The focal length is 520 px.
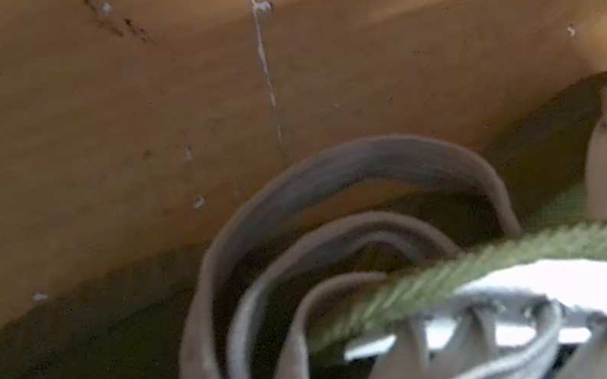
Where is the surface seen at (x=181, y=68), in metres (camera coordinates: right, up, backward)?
(-0.035, 0.034, -0.171)

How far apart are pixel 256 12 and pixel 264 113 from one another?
2.9 cm

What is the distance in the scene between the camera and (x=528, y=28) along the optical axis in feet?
0.616

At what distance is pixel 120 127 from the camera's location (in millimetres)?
169

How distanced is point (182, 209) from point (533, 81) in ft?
0.440

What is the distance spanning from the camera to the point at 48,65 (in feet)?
0.543

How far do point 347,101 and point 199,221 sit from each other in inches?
2.39

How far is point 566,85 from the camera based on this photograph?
7.48 inches

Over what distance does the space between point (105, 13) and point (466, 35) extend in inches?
4.57

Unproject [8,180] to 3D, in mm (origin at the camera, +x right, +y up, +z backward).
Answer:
(-80, 1, -165)

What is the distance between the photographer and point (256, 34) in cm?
17.4

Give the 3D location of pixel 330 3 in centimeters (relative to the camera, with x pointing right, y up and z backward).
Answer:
(1.1, 5.7, -17.7)

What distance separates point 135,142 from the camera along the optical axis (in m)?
0.169

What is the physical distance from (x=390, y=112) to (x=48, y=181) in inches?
4.18

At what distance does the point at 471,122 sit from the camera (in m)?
0.186

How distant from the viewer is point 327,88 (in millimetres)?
177

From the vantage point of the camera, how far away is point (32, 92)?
0.165 meters
